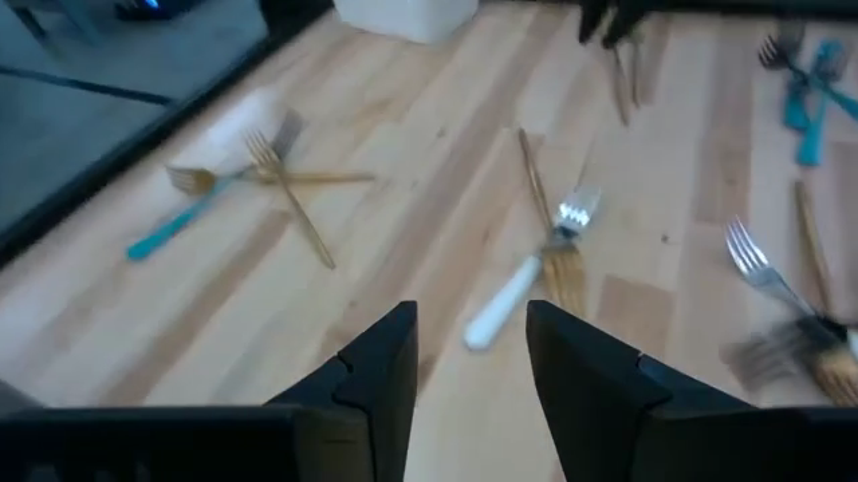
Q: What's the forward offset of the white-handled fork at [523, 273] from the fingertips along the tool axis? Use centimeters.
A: About 21 cm.
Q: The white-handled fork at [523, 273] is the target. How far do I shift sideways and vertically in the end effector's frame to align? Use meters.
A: You'd move 0.06 m right and 0.08 m down.
